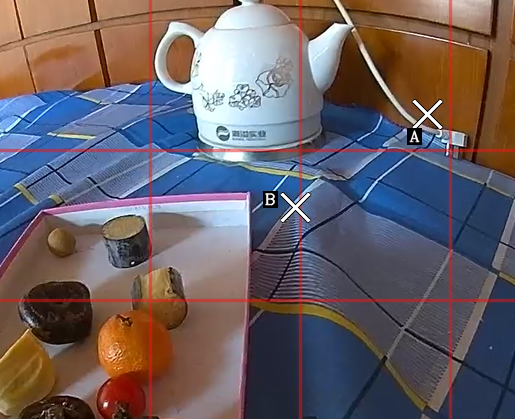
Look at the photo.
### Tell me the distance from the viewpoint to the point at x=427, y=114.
514mm or so.

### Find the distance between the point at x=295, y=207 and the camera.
Around 341mm.

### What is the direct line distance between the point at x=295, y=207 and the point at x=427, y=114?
Approximately 292mm.

